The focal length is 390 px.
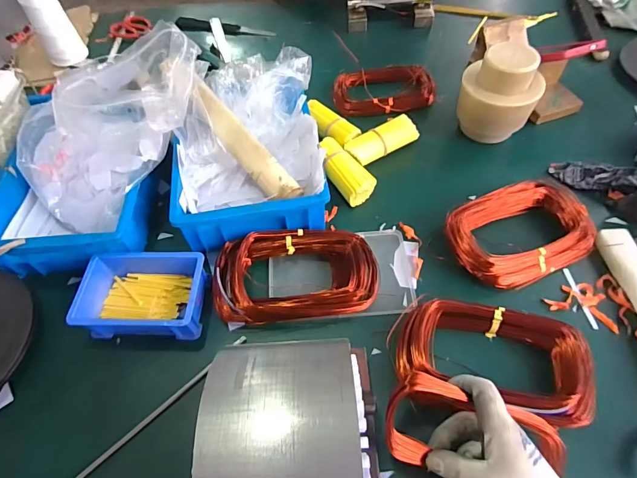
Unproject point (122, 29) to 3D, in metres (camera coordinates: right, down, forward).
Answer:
(-0.462, -0.494, 0.907)

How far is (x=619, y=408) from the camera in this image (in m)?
0.419

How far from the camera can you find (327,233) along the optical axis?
0.511 meters

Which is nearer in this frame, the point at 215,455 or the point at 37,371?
the point at 215,455

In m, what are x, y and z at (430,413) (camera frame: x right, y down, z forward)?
(0.119, 0.187, 0.425)

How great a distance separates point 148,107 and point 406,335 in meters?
0.478

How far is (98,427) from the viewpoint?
41.9 cm

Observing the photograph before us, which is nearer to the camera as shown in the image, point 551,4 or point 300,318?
point 300,318

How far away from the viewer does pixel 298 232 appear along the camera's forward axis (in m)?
0.518

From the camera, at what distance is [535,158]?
64.0cm

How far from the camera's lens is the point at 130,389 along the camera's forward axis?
0.448m

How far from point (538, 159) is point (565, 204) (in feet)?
0.466

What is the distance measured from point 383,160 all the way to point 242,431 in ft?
1.569

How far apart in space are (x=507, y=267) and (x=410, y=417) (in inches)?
8.59

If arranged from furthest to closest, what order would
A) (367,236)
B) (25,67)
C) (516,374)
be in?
(25,67)
(367,236)
(516,374)

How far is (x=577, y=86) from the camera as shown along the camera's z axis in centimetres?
72.0

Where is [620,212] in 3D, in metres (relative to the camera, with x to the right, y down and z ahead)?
(0.412, -0.036, 0.552)

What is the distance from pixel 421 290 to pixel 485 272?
8.1 centimetres

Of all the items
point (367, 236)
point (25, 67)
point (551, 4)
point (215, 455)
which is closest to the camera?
point (215, 455)

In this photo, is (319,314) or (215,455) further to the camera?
(319,314)

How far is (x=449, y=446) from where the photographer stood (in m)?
0.377

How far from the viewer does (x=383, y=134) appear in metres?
0.615

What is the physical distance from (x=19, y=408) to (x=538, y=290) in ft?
2.079
